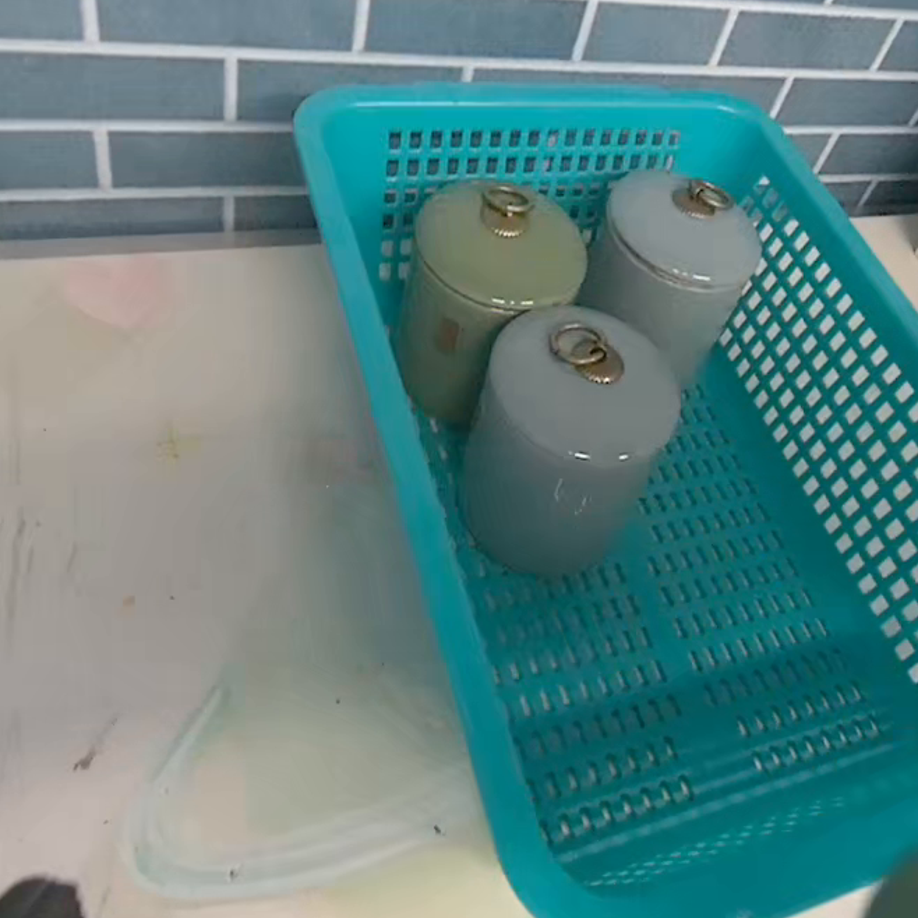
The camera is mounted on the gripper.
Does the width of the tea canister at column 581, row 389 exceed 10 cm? no
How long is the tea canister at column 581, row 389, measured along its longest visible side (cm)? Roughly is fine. approx. 11 cm
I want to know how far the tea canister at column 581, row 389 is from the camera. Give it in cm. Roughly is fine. approx. 37 cm
